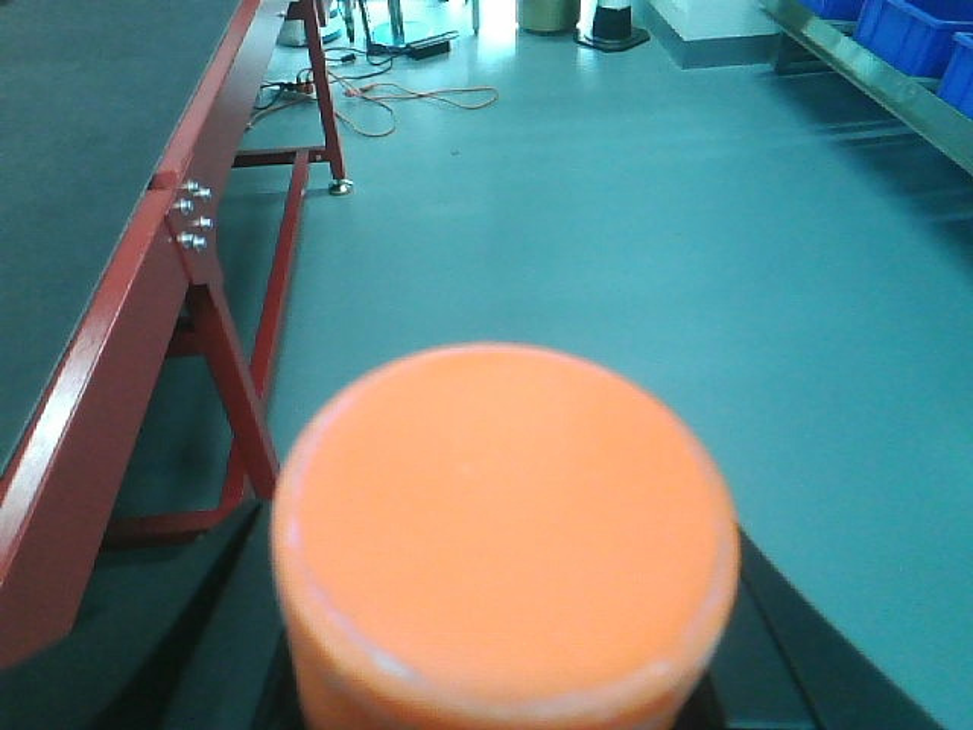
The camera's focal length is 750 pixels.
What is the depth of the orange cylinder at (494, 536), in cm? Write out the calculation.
Physical size ≈ 4.8 cm
Endpoints: (271, 536), (738, 536)
Size in pixels = 738 - 271 = 467 px
Depth = focal length · physical size / size in pixels = 750 · 4.8 / 467 = 7.7 cm
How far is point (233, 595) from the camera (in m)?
0.091
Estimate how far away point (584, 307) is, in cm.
183.0
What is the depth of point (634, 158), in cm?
237.7
